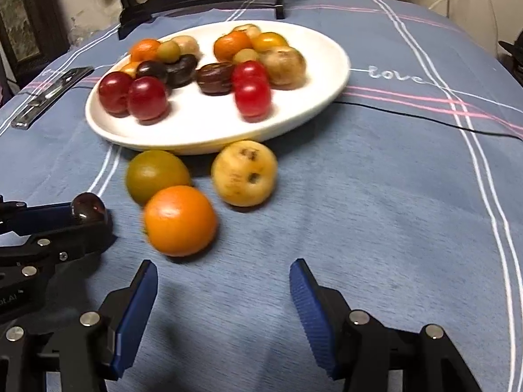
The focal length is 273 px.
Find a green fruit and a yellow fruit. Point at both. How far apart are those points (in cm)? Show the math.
Green fruit: at (156, 175), depth ≈ 15.4 cm
Yellow fruit: at (245, 172), depth ≈ 14.5 cm
Difference across the image ≈ 5.1 cm
Depth difference = 15.4 - 14.5 = 0.9 cm
Distance = √(difference across the image² + depth difference²) = √(5.1² + 0.9²) = 5.2 cm
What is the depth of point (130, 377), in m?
0.107
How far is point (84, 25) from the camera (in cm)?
123.2
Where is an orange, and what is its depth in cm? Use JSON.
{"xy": [179, 220], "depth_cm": 12.9}
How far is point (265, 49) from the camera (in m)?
0.236
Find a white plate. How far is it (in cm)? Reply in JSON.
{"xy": [202, 128], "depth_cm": 21.3}
